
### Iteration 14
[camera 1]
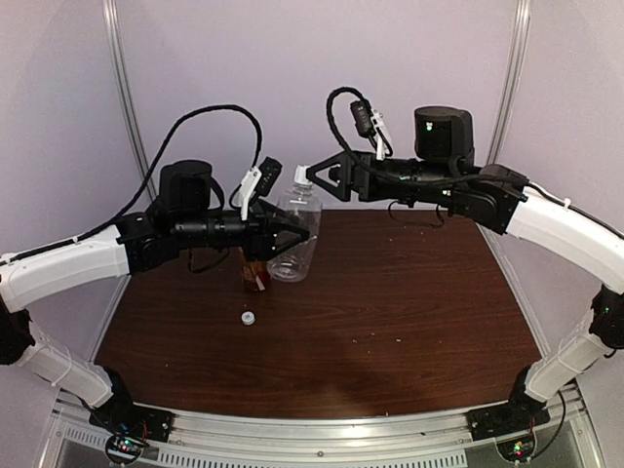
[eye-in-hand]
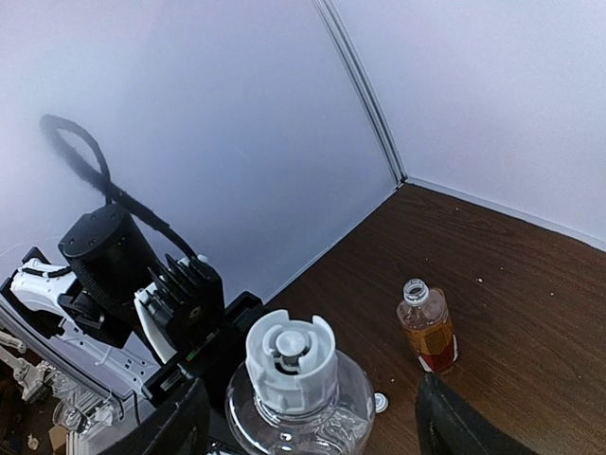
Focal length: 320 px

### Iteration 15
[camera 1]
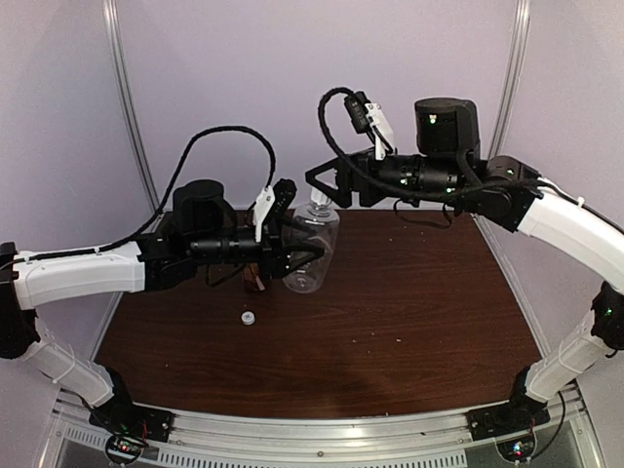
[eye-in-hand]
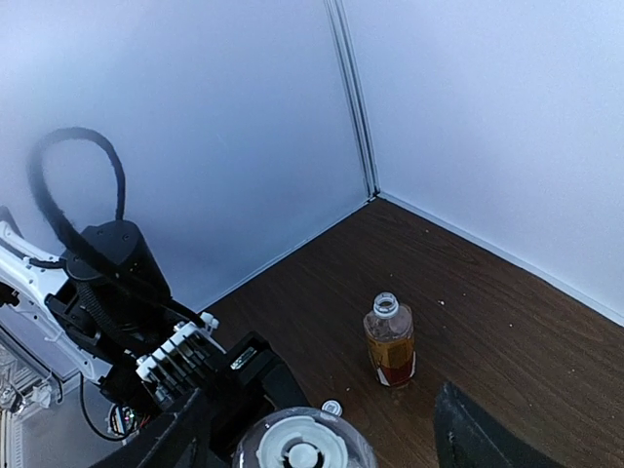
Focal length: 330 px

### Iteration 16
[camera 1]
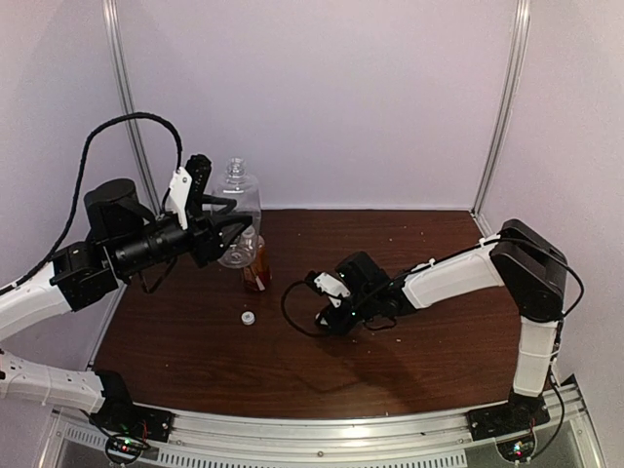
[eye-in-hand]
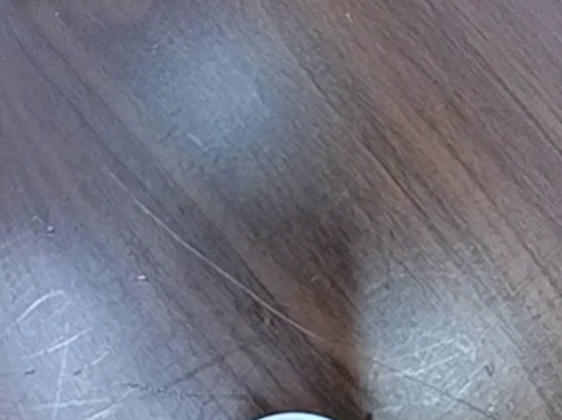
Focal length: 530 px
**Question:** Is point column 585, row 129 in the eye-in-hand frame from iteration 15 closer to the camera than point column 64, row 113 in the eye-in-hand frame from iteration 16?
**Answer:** no

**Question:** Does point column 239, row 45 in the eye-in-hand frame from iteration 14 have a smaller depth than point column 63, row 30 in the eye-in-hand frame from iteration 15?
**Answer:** no

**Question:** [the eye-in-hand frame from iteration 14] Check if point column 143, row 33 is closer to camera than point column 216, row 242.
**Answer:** yes

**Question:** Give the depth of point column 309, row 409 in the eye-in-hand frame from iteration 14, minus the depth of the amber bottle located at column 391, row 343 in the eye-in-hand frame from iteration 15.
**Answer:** -30.1 cm

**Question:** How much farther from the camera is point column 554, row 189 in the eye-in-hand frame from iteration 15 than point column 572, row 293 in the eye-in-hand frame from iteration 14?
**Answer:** 7.5 cm

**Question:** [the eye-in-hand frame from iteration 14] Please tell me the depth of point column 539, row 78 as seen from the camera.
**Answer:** roughly 37.9 cm

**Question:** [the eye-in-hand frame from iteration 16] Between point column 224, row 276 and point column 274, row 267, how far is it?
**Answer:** roughly 1.1 cm

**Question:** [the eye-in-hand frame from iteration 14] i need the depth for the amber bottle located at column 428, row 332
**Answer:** roughly 37.0 cm

